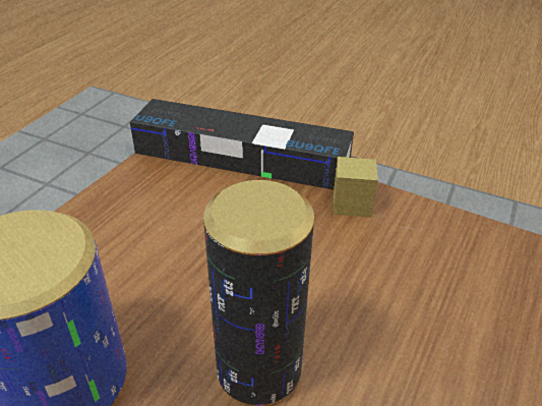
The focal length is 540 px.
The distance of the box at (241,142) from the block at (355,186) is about 112 mm.
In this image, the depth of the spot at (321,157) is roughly 467 mm.
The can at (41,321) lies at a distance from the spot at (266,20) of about 2591 mm.
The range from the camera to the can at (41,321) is 248 mm.
